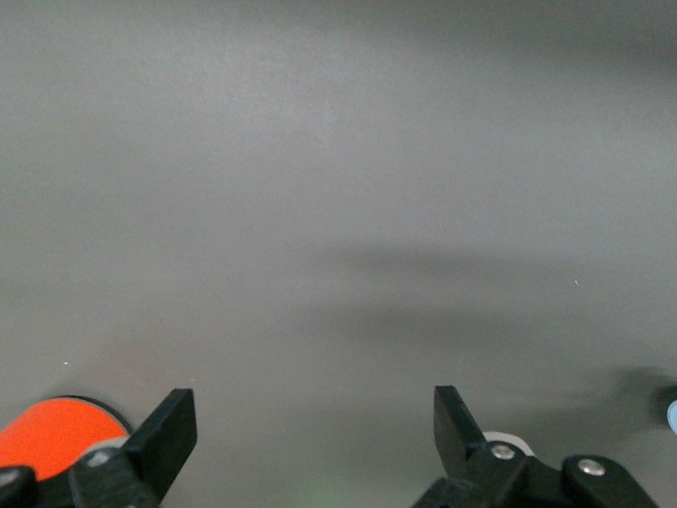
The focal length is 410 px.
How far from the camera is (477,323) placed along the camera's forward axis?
56.0 centimetres

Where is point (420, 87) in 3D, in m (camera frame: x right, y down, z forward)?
(0.094, -0.204, 0.486)

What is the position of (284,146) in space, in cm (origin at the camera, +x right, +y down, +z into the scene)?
(-7.1, -13.8, 50.7)

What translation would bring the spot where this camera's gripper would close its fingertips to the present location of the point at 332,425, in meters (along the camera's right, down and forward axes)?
(-0.003, 0.187, 0.444)

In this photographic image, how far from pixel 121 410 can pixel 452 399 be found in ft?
2.060

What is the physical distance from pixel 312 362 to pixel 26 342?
0.413 meters

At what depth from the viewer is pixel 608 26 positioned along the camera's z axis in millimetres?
464

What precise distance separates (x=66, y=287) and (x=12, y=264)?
77 millimetres

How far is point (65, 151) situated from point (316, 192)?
1.060 ft

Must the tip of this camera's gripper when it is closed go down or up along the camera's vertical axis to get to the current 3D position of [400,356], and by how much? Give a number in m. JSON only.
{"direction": "down", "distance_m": 0.075}

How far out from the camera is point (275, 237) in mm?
537

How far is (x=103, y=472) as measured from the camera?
0.100 metres

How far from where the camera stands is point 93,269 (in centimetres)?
55.4

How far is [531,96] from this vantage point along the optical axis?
485mm

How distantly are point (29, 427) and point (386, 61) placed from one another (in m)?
0.705

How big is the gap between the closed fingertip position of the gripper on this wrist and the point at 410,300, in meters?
0.403

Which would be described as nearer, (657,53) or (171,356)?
(657,53)

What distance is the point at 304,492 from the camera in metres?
0.641

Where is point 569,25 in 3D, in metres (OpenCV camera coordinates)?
(0.261, -0.266, 0.465)

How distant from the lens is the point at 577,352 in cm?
56.9

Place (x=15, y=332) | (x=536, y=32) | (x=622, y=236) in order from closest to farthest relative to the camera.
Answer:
(x=536, y=32) → (x=622, y=236) → (x=15, y=332)

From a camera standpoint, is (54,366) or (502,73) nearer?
(502,73)

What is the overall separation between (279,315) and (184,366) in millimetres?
163

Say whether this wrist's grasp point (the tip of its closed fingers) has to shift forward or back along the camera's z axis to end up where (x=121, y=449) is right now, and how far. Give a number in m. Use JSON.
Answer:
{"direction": "back", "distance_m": 0.048}

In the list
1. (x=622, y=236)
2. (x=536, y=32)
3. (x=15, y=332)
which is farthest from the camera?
(x=15, y=332)

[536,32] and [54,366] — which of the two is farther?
[54,366]

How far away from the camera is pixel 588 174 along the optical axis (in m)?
0.507
